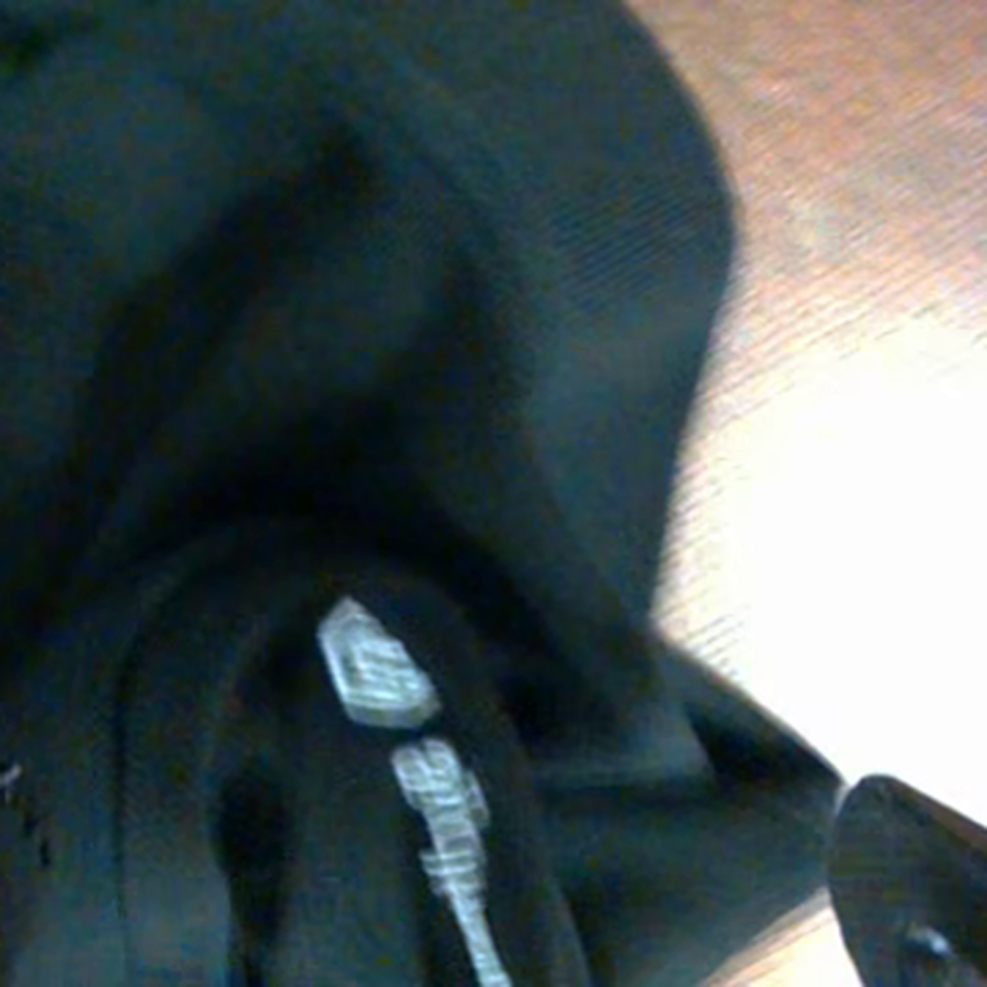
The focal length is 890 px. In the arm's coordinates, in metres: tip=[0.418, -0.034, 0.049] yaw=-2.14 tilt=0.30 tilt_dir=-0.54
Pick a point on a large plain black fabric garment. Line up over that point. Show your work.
Large plain black fabric garment: pixel (135, 344)
Going straight down, the gripper lands at: (439, 675)
Offset right in the image ≈ -0.051 m
Offset up in the image ≈ 0.052 m
Image right, in the arm's axes = (cos(yaw), sin(yaw)) = (cos(-2.14), sin(-2.14)) = (-0.539, -0.842)
Image up, in the arm's axes = (-sin(yaw), cos(yaw)) = (0.842, -0.539)
Move = offset right × image right + offset up × image up = -0.051 × (-0.539, -0.842) + 0.052 × (0.842, -0.539) = (0.071, 0.015) m
New position = tip + move = (0.418, -0.034) + (0.071, 0.015) = (0.489, -0.019) m
Length of the move = √(0.071² + 0.015²) = 0.073 m
Lined up before moving (within 0.02 m)? 0.073 ≥ 0.02, so no
